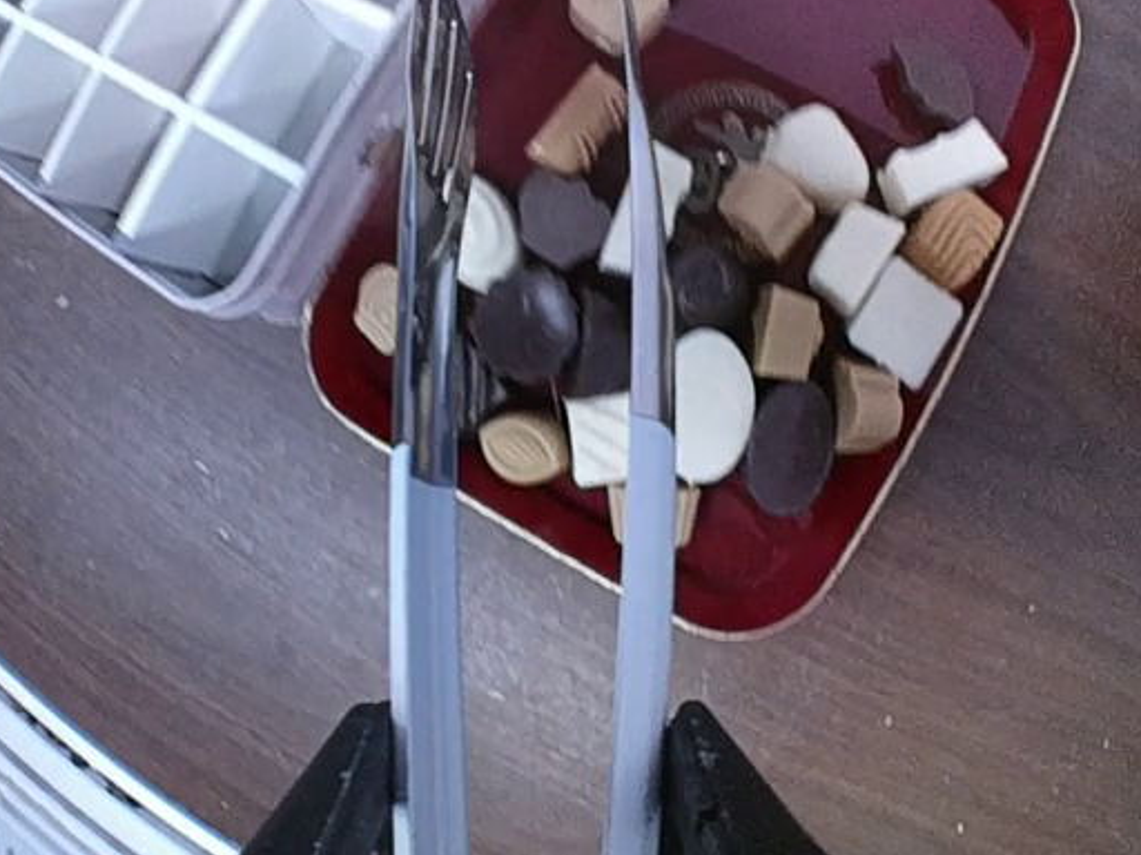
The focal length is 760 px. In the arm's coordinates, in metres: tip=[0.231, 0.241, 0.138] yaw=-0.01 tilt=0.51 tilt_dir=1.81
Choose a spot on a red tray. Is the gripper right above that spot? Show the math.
Red tray: pixel (796, 3)
Spot straight below the gripper: (582, 563)
Gap right in the picture ~ 0.072 m
Gap up in the picture ~ 0.167 m
Picture right, in the arm's axes = (cos(yaw), sin(yaw)) = (cos(-0.01), sin(-0.01)) = (1.000, -0.010)
Picture up, in the arm's axes = (-sin(yaw), cos(yaw)) = (0.010, 1.000)
Move = gap right * picture right + gap up * picture up = 0.072 * (1.000, -0.010) + 0.167 * (0.010, 1.000) = (0.074, 0.166) m
Goal = tip + move = (0.231, 0.241) + (0.074, 0.166) = (0.305, 0.407) m
Length of the move = sqrt(0.074**2 + 0.166**2) = 0.182 m
Lined up (within 0.02 m)? 0.182 >= 0.02, so no
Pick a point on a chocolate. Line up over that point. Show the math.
Chocolate: pixel (790, 448)
Spot straight below the gripper: (582, 563)
Gap right in the picture ~ 0.057 m
Gap up in the picture ~ 0.031 m
Picture right, in the arm's axes = (cos(yaw), sin(yaw)) = (cos(-0.01), sin(-0.01)) = (1.000, -0.010)
Picture up, in the arm's axes = (-sin(yaw), cos(yaw)) = (0.010, 1.000)
Move = gap right * picture right + gap up * picture up = 0.057 * (1.000, -0.010) + 0.031 * (0.010, 1.000) = (0.057, 0.030) m
Goal = tip + move = (0.231, 0.241) + (0.057, 0.030) = (0.288, 0.271) m
Length of the move = sqrt(0.057**2 + 0.030**2) = 0.064 m
Already lined up (within 0.02 m)? 0.064 >= 0.02, so no
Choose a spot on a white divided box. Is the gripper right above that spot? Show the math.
White divided box: pixel (161, 38)
Spot straight below the gripper: (582, 563)
Gap right in the picture ~ -0.125 m
Gap up in the picture ~ 0.157 m
Picture right, in the arm's axes = (cos(yaw), sin(yaw)) = (cos(-0.01), sin(-0.01)) = (1.000, -0.010)
Picture up, in the arm's axes = (-sin(yaw), cos(yaw)) = (0.010, 1.000)
Move = gap right * picture right + gap up * picture up = -0.125 * (1.000, -0.010) + 0.157 * (0.010, 1.000) = (-0.123, 0.158) m
Goal = tip + move = (0.231, 0.241) + (-0.123, 0.158) = (0.108, 0.399) m
Length of the move = sqrt((-0.123)**2 + 0.158**2) = 0.200 m
Lined up (within 0.02 m)? 0.200 >= 0.02, so no
